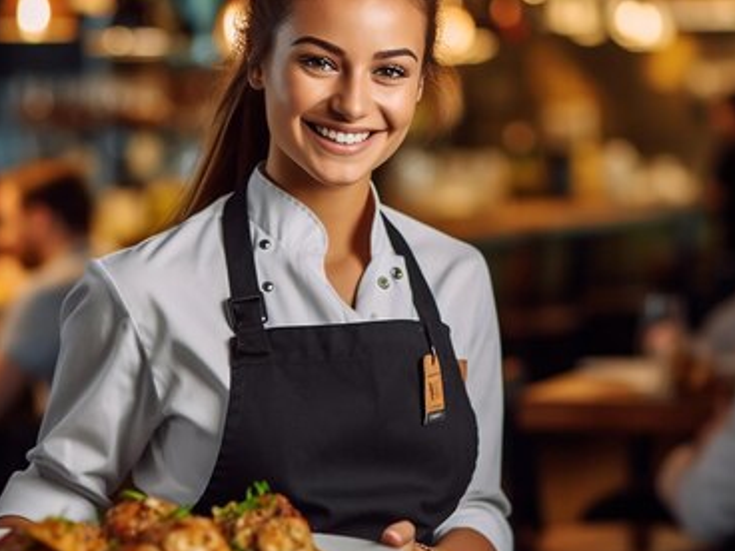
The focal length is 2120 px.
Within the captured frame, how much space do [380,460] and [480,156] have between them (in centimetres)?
1256

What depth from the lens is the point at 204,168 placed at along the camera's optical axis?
2.44 metres

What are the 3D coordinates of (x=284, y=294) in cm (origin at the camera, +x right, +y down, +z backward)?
(-9, 2, -220)

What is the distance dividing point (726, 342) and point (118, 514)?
17.3ft

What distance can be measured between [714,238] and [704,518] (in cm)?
876

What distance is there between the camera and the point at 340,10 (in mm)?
2149

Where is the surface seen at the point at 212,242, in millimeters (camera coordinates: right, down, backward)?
(-163, -35, -2227)

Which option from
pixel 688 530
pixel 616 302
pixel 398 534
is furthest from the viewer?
pixel 616 302

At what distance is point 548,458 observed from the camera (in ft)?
33.3

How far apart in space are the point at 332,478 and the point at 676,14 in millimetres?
16075

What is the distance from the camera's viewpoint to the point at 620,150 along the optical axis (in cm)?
1614

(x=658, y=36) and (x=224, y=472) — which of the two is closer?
(x=224, y=472)

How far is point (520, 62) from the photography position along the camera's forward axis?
17417mm

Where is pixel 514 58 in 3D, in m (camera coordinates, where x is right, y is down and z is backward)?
(1.20, -1.77, -17.34)

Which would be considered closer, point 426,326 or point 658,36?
point 426,326

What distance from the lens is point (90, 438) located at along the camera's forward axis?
217cm

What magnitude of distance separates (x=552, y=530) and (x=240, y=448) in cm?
360

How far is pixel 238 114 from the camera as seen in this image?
7.88 ft

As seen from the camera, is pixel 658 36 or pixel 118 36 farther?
pixel 658 36

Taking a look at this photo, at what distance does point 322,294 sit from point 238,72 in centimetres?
31

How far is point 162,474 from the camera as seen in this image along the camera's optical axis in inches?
85.8

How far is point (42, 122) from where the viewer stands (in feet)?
38.5

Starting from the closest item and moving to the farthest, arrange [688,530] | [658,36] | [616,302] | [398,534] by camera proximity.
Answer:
[398,534] < [688,530] < [616,302] < [658,36]
